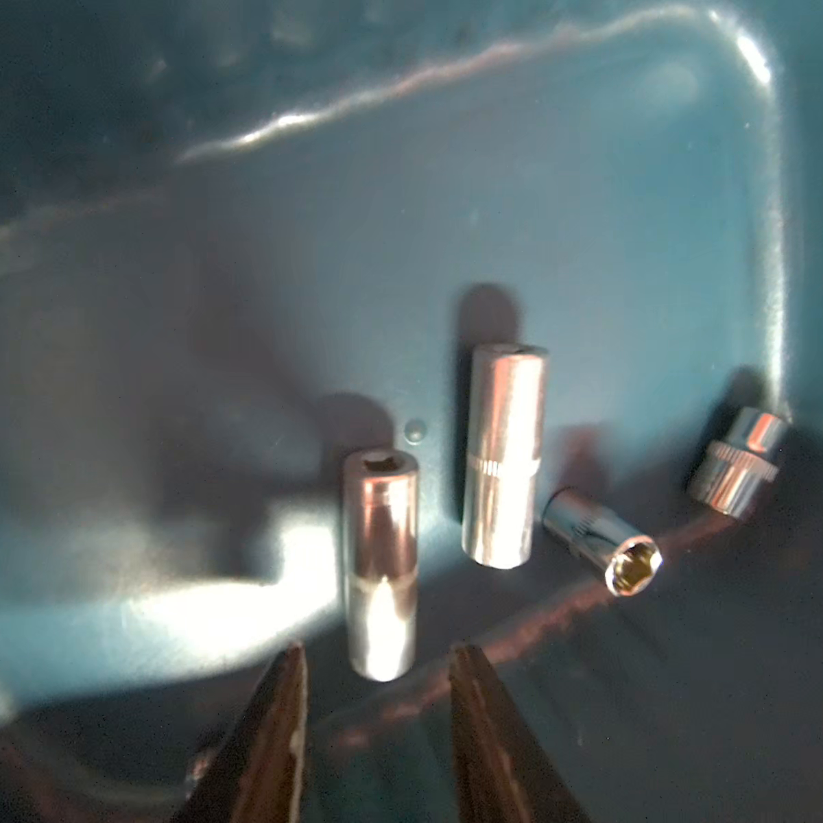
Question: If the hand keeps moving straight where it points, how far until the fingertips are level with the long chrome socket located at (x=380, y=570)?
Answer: 13 millimetres

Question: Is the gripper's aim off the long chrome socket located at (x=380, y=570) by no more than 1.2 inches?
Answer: yes

